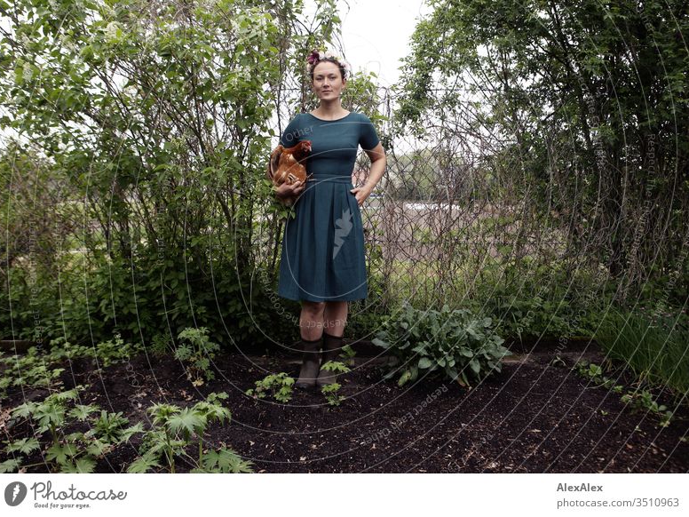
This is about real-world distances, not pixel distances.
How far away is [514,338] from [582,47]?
6.94 feet

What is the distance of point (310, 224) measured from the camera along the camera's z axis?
2.88 metres

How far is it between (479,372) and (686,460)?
1.13m

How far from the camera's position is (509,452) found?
244 cm

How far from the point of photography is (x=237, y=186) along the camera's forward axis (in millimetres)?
3246

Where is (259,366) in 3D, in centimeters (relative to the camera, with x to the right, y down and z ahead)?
(-58, 73, 339)

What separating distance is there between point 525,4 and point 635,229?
75.1 inches

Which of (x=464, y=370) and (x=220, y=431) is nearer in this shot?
(x=220, y=431)

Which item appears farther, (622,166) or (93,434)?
(622,166)

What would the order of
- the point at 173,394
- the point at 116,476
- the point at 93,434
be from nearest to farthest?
the point at 116,476 < the point at 93,434 < the point at 173,394

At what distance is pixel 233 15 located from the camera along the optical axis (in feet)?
9.56

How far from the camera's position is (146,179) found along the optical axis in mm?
3329

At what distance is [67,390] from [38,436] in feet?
1.93

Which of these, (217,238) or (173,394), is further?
(217,238)

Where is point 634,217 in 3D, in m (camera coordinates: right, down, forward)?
(2.30, -0.33, 3.97)

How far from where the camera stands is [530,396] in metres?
2.99

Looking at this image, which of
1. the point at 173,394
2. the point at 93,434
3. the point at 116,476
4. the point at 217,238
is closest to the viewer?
the point at 116,476

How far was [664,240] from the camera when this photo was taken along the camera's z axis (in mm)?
3951

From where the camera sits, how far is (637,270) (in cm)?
405

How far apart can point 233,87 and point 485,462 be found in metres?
2.38

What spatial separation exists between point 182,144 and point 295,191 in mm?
926

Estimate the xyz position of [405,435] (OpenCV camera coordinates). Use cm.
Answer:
(32, 92, 259)

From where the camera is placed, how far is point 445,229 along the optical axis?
388 centimetres
